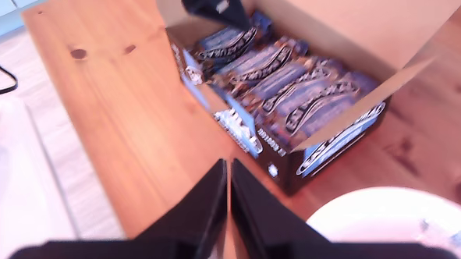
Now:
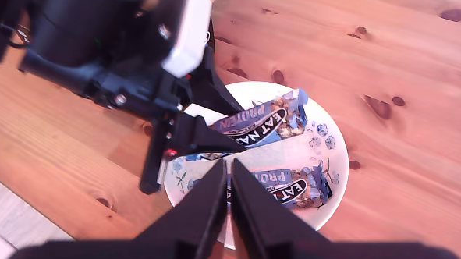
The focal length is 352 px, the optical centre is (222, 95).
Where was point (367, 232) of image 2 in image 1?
out of view
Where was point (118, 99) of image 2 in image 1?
hidden
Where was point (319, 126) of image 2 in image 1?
out of view
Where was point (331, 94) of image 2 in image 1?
out of view
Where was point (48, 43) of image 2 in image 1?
moved
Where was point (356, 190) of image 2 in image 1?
out of view
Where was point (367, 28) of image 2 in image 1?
out of view
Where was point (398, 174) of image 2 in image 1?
out of view
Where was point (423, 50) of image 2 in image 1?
out of view
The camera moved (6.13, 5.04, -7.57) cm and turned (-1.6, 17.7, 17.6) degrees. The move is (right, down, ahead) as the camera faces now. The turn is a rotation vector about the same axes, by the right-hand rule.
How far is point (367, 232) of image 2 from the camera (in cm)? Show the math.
In image 1: out of view, so can't triangulate
Depth by eye ≈ 35.4 cm
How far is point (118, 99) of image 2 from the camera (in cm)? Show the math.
In image 1: hidden, so can't triangulate
Depth by eye ≈ 26.7 cm
